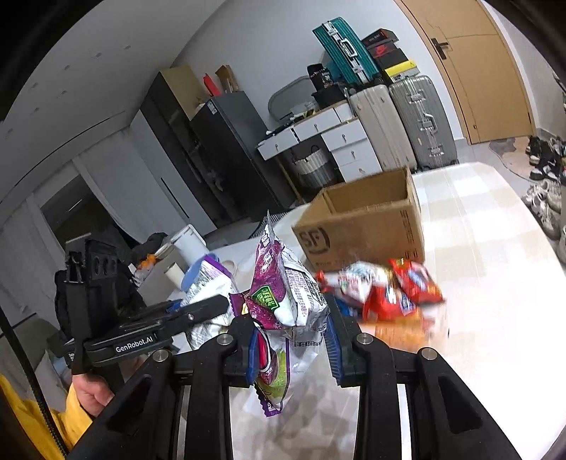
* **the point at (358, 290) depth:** 0.28 m
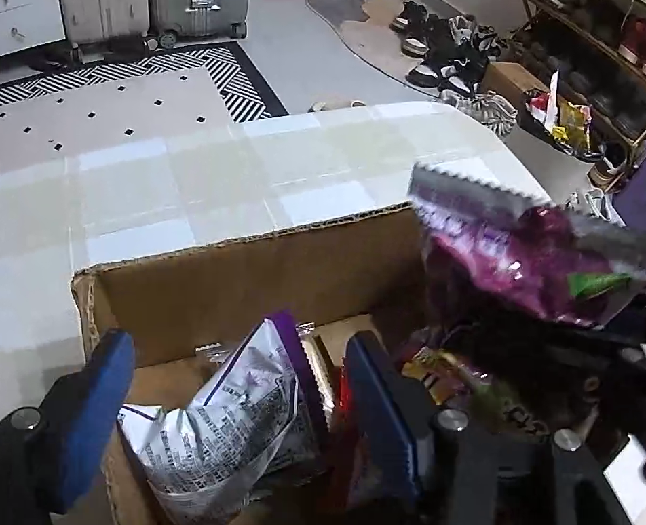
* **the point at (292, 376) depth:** 0.20 m
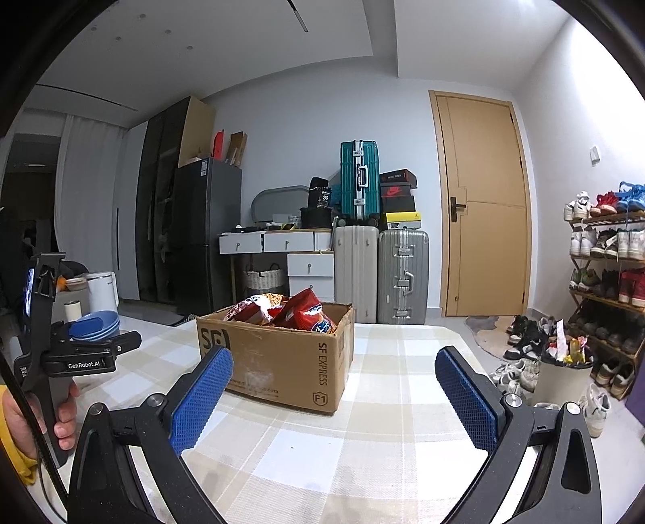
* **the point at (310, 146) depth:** 2.32 m
